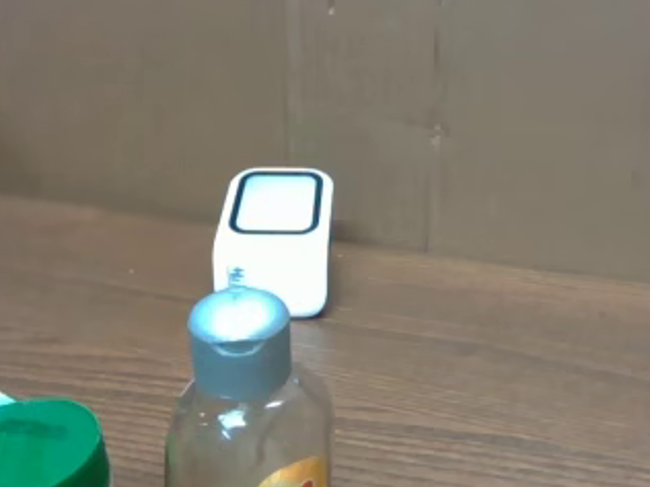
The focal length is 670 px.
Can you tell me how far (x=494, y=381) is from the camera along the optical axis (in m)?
0.448

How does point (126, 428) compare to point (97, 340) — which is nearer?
point (126, 428)

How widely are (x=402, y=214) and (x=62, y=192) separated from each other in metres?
0.435

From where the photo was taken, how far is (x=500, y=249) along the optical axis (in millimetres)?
627

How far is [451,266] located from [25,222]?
18.25 inches

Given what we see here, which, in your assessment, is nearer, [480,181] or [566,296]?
[566,296]

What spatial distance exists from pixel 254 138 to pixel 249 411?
1.653 feet

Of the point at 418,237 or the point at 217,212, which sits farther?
the point at 217,212

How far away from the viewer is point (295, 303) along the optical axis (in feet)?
1.730

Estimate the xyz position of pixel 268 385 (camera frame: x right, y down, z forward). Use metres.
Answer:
(-0.018, 0.046, 0.216)

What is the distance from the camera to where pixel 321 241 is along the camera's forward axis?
20.60 inches

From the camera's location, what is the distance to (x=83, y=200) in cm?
82.5

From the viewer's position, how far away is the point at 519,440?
0.389m

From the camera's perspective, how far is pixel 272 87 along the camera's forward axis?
661 millimetres

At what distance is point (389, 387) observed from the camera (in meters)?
0.443

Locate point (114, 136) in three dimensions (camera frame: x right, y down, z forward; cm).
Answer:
(-23.5, -11.9, 76.6)

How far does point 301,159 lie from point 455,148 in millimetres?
158

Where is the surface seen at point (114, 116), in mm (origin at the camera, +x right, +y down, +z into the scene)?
(-231, -140, 757)

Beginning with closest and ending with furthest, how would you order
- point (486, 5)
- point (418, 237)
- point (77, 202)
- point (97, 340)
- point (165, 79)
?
point (97, 340), point (486, 5), point (418, 237), point (165, 79), point (77, 202)

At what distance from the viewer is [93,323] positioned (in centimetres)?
53.4

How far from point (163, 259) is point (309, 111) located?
0.657 ft

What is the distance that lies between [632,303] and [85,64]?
1.995ft

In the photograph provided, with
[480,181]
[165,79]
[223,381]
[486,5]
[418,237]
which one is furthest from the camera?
[165,79]
